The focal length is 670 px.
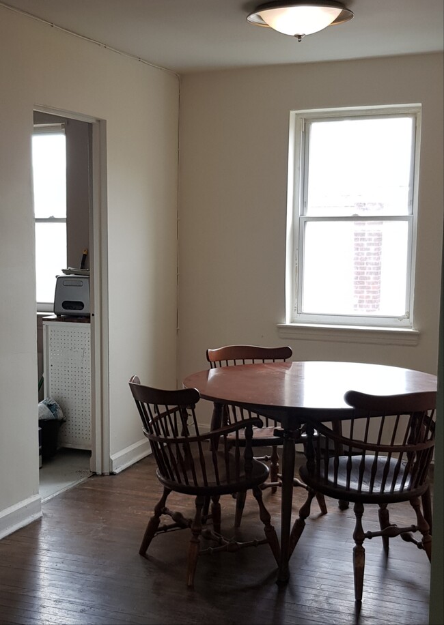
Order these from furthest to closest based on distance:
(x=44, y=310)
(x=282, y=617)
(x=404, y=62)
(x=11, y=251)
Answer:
(x=44, y=310), (x=404, y=62), (x=11, y=251), (x=282, y=617)

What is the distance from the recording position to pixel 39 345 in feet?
18.1

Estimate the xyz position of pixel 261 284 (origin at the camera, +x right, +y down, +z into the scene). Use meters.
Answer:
(0.29, -0.21, 4.96)

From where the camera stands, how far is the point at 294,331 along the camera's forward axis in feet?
16.0

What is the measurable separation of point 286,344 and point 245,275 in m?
0.60

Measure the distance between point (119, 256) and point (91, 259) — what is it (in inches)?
8.4

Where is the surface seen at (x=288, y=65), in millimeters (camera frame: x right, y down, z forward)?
(468, -1740, 4715)

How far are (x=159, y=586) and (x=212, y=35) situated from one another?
10.1 ft

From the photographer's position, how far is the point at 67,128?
5.46 meters

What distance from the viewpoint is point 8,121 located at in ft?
11.3

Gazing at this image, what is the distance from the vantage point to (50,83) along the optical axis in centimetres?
374

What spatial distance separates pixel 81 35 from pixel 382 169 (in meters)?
2.20

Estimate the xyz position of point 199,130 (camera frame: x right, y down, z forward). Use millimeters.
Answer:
(-166, -1362, 5020)

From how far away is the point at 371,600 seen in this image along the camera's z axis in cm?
285

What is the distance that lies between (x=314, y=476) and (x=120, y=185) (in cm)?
238

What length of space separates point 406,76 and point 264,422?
2477 mm

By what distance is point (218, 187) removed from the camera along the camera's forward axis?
5.02 m

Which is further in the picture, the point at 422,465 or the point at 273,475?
the point at 273,475

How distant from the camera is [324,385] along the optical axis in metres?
3.31

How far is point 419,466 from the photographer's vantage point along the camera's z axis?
2859 mm

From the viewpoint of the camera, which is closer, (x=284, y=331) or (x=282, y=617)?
(x=282, y=617)

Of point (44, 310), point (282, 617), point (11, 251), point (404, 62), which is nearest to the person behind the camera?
point (282, 617)
